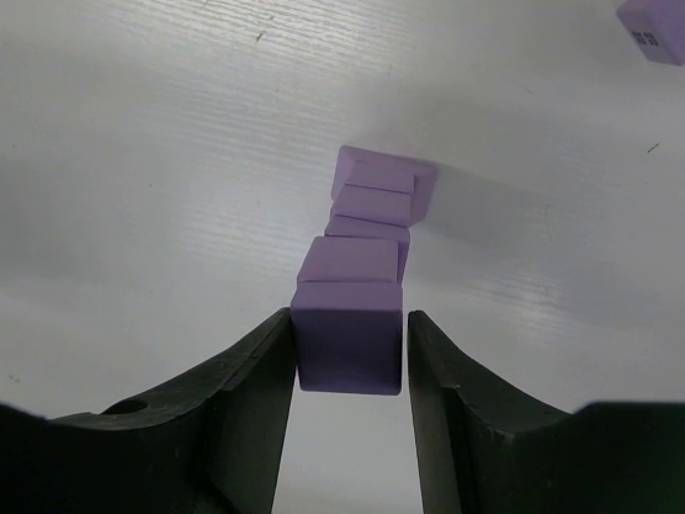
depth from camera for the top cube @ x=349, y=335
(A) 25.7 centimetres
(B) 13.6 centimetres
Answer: (B)
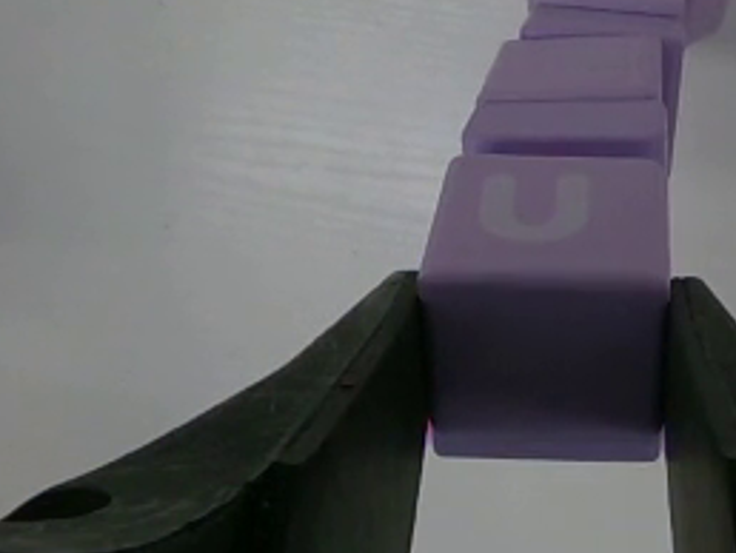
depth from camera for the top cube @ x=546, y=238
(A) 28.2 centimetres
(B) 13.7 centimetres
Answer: (B)
